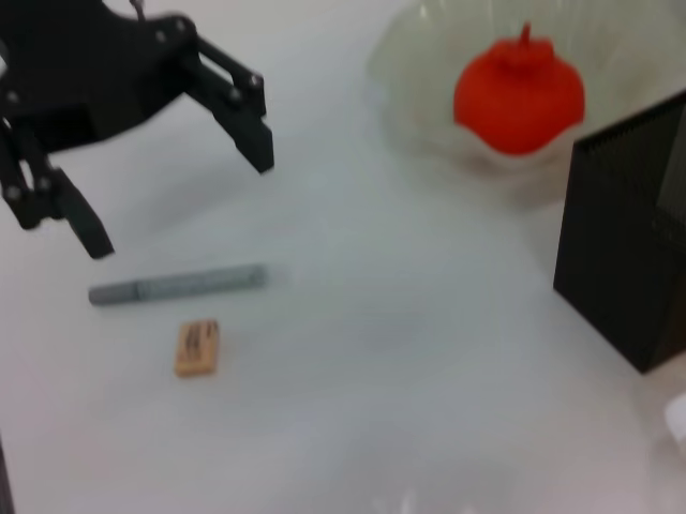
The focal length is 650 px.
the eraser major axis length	3.3cm
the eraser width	2.2cm
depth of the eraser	38.0cm
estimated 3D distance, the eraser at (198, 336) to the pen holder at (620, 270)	23.1cm
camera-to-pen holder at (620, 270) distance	30.9cm
